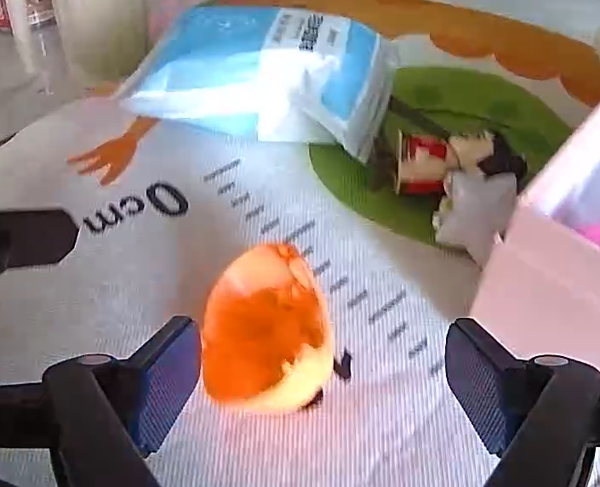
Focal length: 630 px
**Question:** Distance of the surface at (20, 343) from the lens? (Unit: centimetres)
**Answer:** 21.9cm.

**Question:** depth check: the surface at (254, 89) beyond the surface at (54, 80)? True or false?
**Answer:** False.

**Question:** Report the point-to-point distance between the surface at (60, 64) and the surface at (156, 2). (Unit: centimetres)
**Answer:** 15.0cm.

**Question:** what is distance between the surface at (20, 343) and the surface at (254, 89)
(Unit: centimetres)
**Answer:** 14.8cm.

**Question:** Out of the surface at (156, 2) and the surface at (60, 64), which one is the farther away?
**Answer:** The surface at (156, 2).

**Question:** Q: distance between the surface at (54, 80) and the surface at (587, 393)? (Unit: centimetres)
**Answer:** 55.0cm.

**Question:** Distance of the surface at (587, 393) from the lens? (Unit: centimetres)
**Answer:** 8.3cm.

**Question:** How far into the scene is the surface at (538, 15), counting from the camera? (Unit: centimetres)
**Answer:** 40.5cm.

